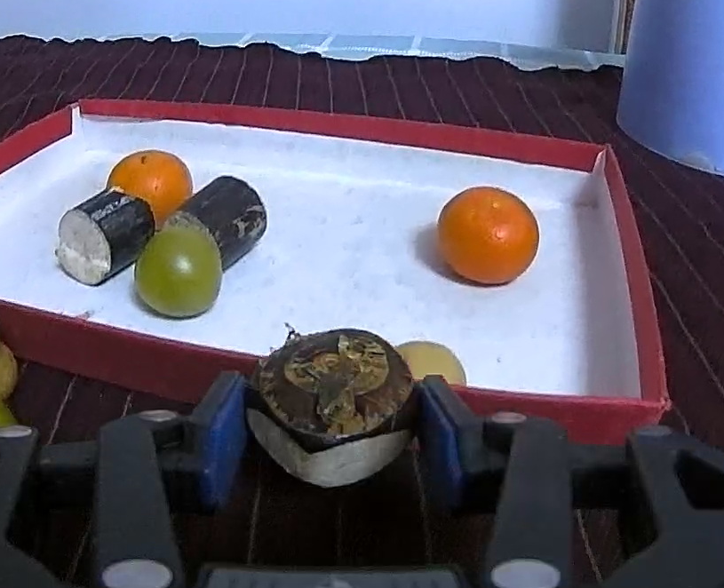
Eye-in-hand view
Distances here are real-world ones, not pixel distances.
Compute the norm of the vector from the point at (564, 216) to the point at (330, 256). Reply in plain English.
It's about 5 in.
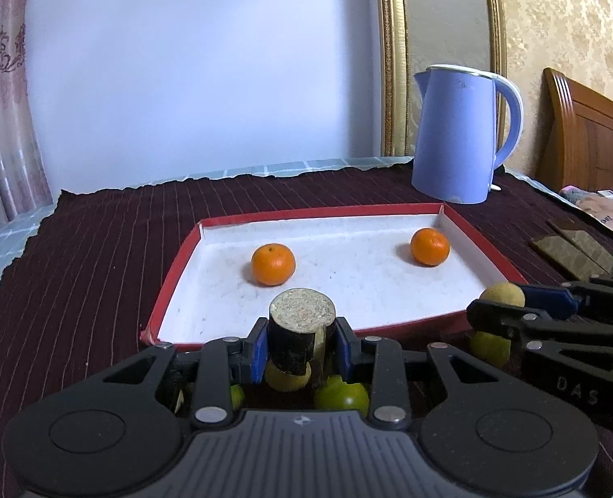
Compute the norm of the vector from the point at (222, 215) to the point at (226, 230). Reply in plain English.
It's about 4 in.
